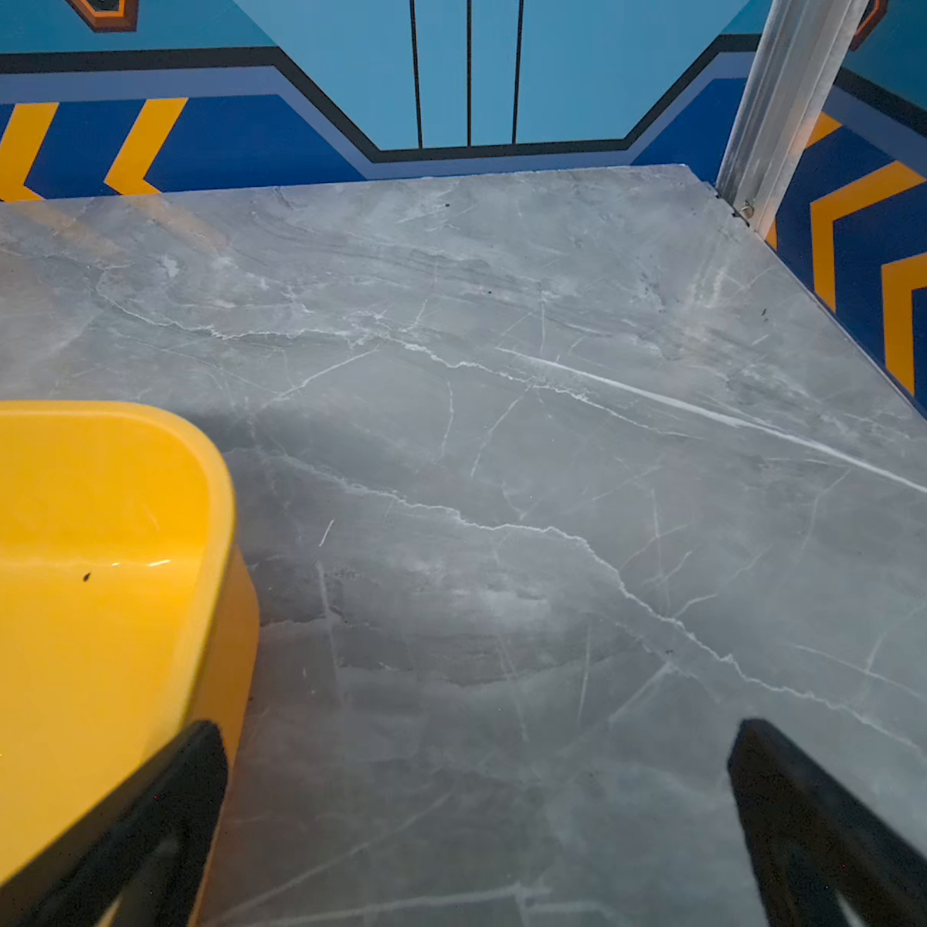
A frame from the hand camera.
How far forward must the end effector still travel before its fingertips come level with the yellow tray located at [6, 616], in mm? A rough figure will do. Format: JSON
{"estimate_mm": 74}
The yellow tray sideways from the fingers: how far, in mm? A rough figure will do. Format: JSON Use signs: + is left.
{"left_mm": 158}
